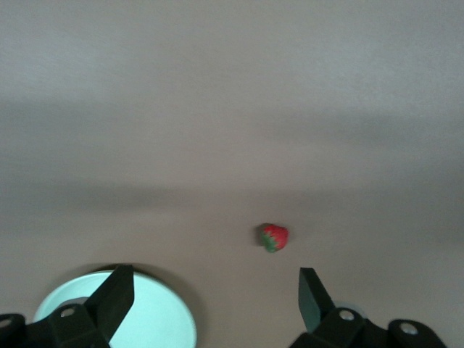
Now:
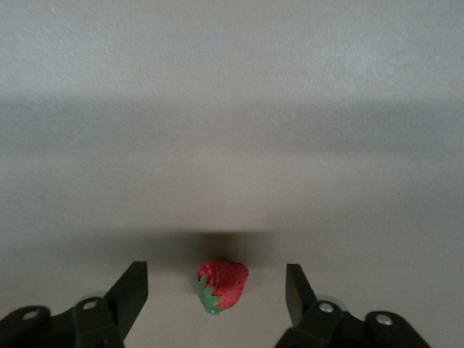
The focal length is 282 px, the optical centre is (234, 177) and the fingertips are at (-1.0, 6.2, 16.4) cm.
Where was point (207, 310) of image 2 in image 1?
[268, 250]
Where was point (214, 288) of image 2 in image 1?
[278, 237]
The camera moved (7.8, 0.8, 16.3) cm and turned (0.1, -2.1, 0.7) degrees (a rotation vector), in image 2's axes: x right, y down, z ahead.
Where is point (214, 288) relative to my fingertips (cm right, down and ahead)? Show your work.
Match in image 1: (278, 237)
Lens distortion: small
Corrected for the turn = (278, 237) rotated by (-0.1, 2.1, -0.7) degrees = (289, 237)
Shift in x = 289 - 214 = 75 px
Pixels from centre = 289 - 234 = 55 px
Depth = (focal length × move right - pixels from centre × move ahead) / shift = (282 × 7.8 - 55 × 16.3) / 75 = (2199.6 - 896.5) / 75 = 1303.1 / 75 = 17.4 cm
Right of the camera = (x - centre x) × depth / focal length = (214 - 234) × 17.4 / 282 = -1.2 cm
Down from the camera = (y - centre y) × depth / focal length = (288 - 177) × 17.4 / 282 = 6.8 cm
From the fingertips = (right, down, depth) - fingertips = (-1.2, 6.8, 17.4) - (-1.0, 6.2, 16.4) = (-0.2, 0.6, 1.0) cm
Would the fingertips close on that exact spot? maybe
